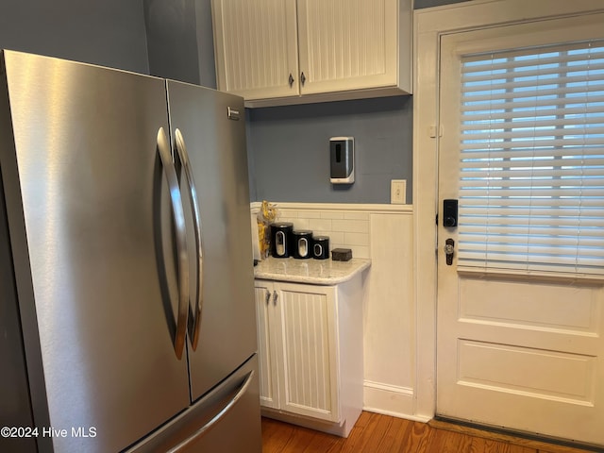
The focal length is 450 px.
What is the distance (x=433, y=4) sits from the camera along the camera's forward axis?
209cm

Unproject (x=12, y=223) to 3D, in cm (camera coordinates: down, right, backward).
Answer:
(-1, -66, -103)

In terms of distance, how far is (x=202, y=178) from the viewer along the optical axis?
152 centimetres

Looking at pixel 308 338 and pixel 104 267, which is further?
pixel 308 338

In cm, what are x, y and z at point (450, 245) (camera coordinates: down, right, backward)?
(10, 74, -223)

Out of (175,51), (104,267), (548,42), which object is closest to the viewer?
(104,267)

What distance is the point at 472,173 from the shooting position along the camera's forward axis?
2131 millimetres

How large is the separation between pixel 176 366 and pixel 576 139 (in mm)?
1839

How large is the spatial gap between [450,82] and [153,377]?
5.85ft

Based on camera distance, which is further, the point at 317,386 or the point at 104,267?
the point at 317,386

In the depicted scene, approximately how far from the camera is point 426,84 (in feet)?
7.06

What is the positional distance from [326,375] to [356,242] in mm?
711

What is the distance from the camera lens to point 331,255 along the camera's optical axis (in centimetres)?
243

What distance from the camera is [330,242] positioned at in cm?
251

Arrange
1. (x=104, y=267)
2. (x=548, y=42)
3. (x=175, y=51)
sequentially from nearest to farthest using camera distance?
(x=104, y=267)
(x=548, y=42)
(x=175, y=51)

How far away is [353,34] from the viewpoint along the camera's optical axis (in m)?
2.03

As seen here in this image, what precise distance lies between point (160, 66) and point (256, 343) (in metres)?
1.48

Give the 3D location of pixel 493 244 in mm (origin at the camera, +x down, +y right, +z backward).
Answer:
(88, 909, -2139)

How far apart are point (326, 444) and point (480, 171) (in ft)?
5.04

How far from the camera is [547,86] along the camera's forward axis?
1.94 metres

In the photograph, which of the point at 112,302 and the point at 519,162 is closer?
the point at 112,302

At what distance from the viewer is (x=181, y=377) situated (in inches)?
57.7

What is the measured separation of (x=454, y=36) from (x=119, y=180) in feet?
5.44
